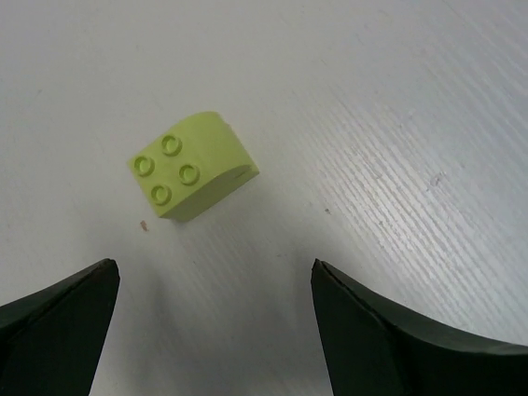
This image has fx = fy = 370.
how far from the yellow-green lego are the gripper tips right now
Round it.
5 centimetres
